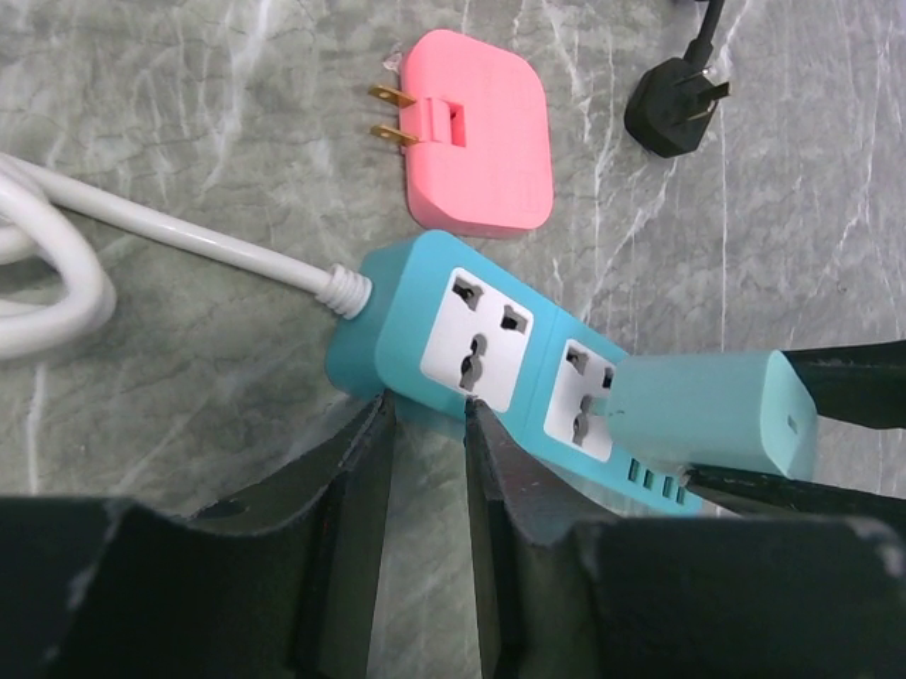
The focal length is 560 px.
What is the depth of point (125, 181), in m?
0.14
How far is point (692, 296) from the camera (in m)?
0.28
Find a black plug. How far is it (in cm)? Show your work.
Location: (671, 106)
Edges: (663, 62), (724, 97)
Span in pixels = √((724 − 663)² + (97 − 62)²) = 70 px
Actual span ≈ 3.1 cm
Distance = focal length × actual span / span in pixels = 560 × 3.1 / 70 = 24.8 cm
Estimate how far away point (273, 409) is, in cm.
15.7
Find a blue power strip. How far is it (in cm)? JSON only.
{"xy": [375, 352], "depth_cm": 14.2}
